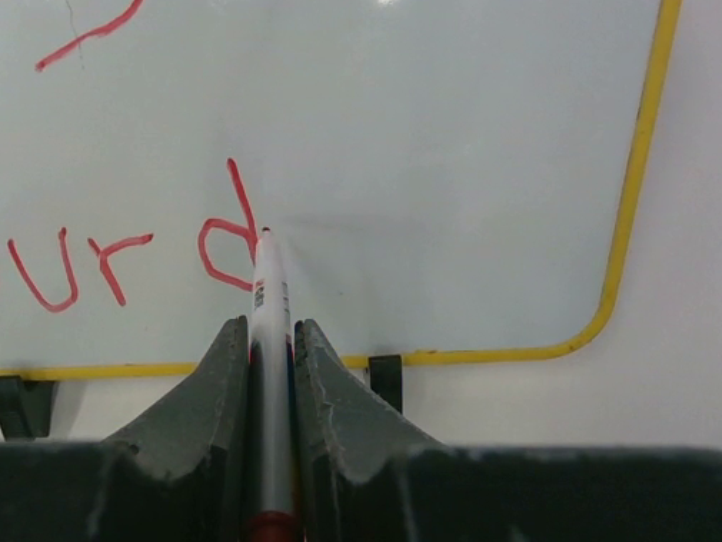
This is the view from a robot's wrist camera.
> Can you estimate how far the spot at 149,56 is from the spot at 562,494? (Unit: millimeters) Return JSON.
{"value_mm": 205}
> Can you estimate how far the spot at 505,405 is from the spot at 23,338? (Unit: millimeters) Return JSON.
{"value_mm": 211}
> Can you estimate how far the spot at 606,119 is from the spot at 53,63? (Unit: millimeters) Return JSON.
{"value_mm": 196}
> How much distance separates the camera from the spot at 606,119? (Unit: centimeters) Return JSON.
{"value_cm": 23.2}
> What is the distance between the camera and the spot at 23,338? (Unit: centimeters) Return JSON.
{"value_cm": 24.6}
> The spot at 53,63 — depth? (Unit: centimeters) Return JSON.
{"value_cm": 19.9}
